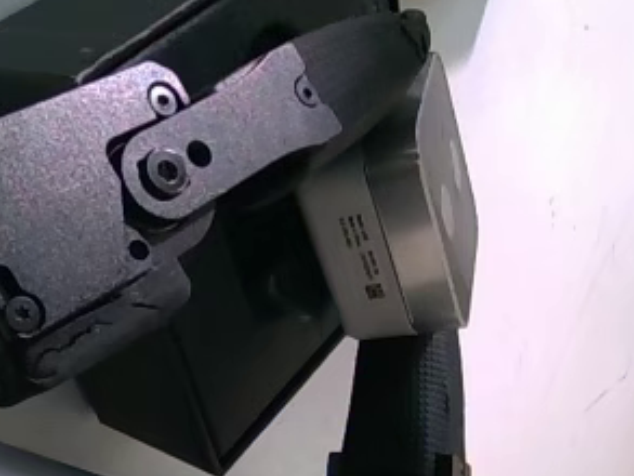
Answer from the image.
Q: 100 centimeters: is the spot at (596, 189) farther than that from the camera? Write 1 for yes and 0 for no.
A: 0
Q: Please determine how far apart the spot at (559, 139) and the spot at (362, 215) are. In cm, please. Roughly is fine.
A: About 28 centimeters apart.
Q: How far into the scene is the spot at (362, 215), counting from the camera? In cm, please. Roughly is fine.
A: The depth is 13 centimeters.
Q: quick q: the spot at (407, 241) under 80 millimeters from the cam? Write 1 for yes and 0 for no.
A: 0
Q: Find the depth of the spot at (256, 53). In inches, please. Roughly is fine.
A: Roughly 6 inches.
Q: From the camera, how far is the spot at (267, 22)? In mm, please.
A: Somewhere near 153 millimeters.
